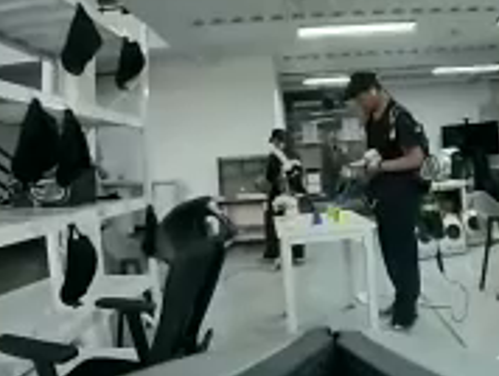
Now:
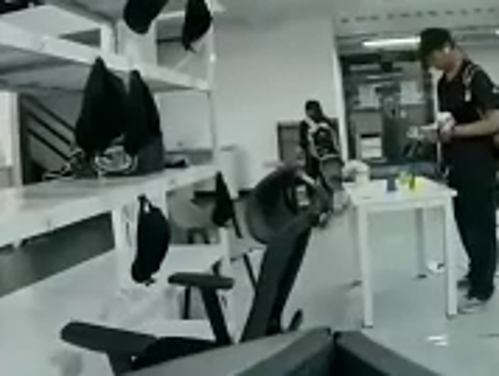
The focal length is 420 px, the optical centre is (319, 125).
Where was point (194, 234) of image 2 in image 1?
[127, 263]
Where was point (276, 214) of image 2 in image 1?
[184, 239]
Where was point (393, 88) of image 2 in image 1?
[335, 124]
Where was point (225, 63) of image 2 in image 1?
[165, 98]
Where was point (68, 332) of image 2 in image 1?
[2, 344]
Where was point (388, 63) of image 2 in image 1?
[329, 100]
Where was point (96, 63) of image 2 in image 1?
[33, 102]
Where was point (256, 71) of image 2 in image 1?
[197, 107]
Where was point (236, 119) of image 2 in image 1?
[177, 153]
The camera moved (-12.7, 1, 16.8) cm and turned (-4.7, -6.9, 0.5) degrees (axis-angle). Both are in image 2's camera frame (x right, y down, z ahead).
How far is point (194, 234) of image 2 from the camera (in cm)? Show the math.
In image 1: (127, 263)
Lens distortion: too large to triangulate
Depth ≈ 261.6 cm
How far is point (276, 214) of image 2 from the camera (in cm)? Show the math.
In image 1: (184, 239)
Lens distortion: too large to triangulate
Depth ≈ 104.2 cm
